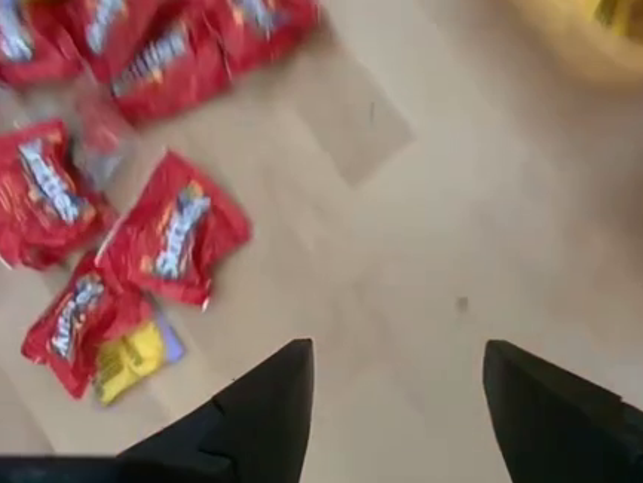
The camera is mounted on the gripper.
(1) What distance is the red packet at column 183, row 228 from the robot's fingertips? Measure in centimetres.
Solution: Something like 21.2 centimetres.
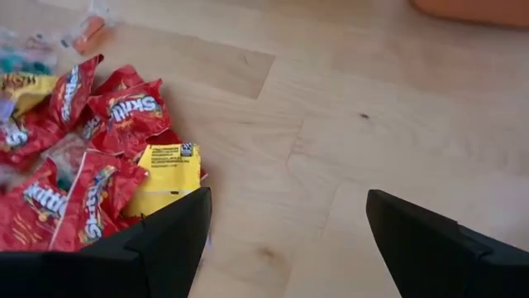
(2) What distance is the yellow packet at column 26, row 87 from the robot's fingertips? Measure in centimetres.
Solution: Something like 30.7 centimetres.
